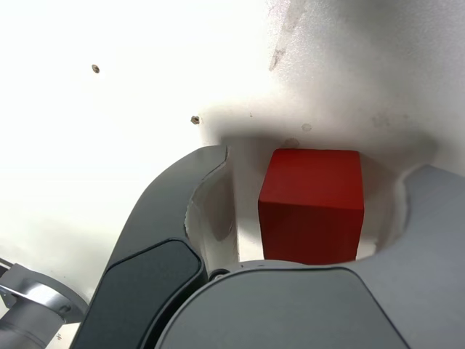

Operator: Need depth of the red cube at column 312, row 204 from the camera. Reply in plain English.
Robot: From where the picture was taken, the red cube at column 312, row 204 is about 0.104 m away.
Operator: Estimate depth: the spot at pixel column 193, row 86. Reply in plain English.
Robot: The spot at pixel column 193, row 86 sits 0.135 m from the camera.
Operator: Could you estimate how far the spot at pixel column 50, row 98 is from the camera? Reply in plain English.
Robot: The estimated depth of the spot at pixel column 50, row 98 from the camera is 0.167 m.
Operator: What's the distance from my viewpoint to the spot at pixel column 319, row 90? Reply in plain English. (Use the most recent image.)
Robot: Seen from the camera, the spot at pixel column 319, row 90 lies at a depth of 0.119 m.
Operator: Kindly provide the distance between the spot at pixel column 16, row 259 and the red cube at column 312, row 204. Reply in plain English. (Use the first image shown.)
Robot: The segment joining the spot at pixel column 16, row 259 and the red cube at column 312, row 204 has a length of 0.397 m.
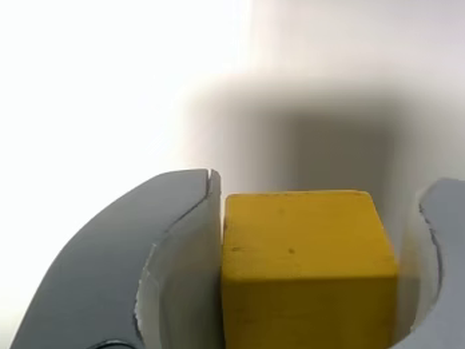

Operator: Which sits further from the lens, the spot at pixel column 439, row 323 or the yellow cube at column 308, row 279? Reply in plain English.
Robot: As for the yellow cube at column 308, row 279 and the spot at pixel column 439, row 323, the farther away is the yellow cube at column 308, row 279.
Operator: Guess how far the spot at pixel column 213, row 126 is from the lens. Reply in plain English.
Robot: Seen from the camera, the spot at pixel column 213, row 126 lies at a depth of 0.222 m.
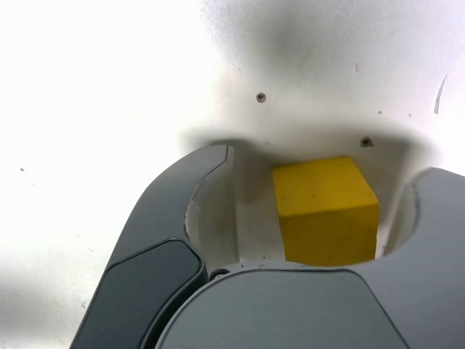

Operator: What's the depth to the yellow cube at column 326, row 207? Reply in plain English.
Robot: The yellow cube at column 326, row 207 appears at a camera distance of 0.107 m.
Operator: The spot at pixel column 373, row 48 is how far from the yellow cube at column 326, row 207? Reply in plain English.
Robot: The distance of the yellow cube at column 326, row 207 from the spot at pixel column 373, row 48 is about 0.065 m.
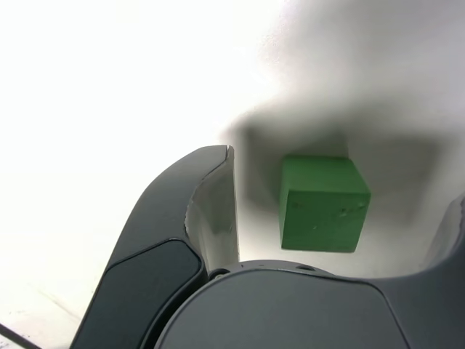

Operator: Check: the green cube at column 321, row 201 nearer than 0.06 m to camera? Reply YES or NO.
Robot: NO
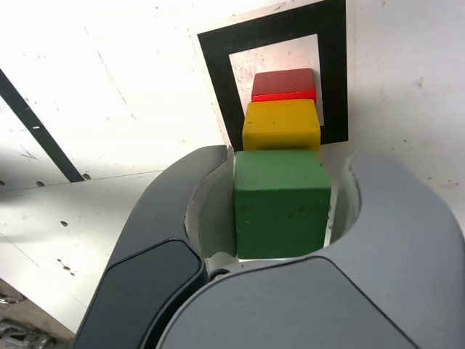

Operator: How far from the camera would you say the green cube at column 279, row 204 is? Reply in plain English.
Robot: Along the camera's viewing axis, the green cube at column 279, row 204 is 0.112 m out.
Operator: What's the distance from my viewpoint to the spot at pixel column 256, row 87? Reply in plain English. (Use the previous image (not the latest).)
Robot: Measured from the camera, the spot at pixel column 256, row 87 is 0.156 m away.
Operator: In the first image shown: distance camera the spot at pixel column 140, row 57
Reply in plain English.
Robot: The photo places the spot at pixel column 140, row 57 at a depth of 0.134 m.
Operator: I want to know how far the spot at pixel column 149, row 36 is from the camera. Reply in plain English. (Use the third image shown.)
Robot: The spot at pixel column 149, row 36 has a depth from the camera of 0.113 m.
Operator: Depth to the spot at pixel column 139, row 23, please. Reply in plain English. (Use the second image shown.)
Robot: By my estimate, the spot at pixel column 139, row 23 is 0.202 m from the camera.
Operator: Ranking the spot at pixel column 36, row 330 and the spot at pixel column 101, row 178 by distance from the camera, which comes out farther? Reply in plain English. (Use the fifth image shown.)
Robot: Of the spot at pixel column 36, row 330 and the spot at pixel column 101, row 178, the one farther from the camera is the spot at pixel column 36, row 330.
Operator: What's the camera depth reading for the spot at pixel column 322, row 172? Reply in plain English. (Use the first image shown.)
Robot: The spot at pixel column 322, row 172 is at a depth of 0.119 m.
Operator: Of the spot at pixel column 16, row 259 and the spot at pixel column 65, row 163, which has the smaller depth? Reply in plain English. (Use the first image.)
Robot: Weighing the spot at pixel column 16, row 259 against the spot at pixel column 65, row 163 for camera distance, the nearer is the spot at pixel column 65, row 163.
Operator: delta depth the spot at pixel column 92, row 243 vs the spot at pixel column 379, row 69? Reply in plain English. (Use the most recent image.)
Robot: The spot at pixel column 92, row 243 sits deeper in the scene than the spot at pixel column 379, row 69, by 0.185 m.
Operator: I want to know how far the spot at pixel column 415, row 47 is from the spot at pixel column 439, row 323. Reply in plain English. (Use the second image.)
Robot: A straight line from the spot at pixel column 415, row 47 to the spot at pixel column 439, row 323 would be 0.156 m long.
